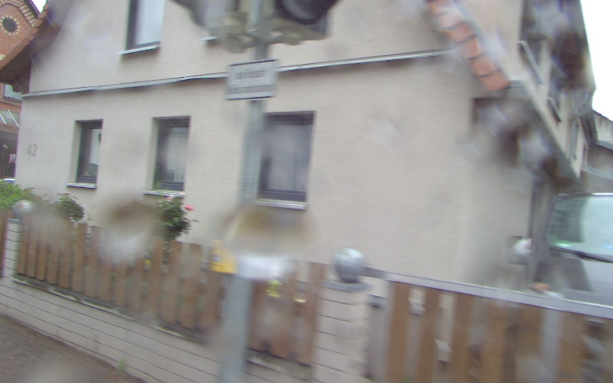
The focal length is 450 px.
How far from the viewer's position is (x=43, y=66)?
856cm

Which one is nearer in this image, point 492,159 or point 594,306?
point 594,306

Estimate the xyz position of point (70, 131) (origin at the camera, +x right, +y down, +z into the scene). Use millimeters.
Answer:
(-3748, -896, 7771)

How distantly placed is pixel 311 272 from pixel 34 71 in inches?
273

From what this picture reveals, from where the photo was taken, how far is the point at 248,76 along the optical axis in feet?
8.81

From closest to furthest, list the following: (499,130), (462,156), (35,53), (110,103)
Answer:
1. (462,156)
2. (499,130)
3. (110,103)
4. (35,53)

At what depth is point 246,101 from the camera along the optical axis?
2.71 metres

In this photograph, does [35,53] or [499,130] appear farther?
[35,53]

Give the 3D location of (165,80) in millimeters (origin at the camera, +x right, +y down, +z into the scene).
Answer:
(-1915, -1448, 6558)

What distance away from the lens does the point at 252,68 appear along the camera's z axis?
8.79 feet

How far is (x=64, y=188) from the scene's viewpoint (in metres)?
7.70

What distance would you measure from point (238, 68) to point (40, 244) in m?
2.95

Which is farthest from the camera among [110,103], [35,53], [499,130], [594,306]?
[35,53]

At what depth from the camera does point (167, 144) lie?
21.7ft

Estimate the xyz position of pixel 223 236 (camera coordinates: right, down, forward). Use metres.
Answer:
(-0.98, 0.52, 5.49)

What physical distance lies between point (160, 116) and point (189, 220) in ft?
5.01

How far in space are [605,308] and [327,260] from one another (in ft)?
9.17

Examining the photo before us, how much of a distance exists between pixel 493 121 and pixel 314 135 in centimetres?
184

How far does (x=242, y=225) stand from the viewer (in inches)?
210

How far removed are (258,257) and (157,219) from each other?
253 cm

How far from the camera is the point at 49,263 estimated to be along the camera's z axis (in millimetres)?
4387

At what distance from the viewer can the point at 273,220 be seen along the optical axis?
5.12 m

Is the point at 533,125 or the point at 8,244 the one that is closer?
the point at 533,125
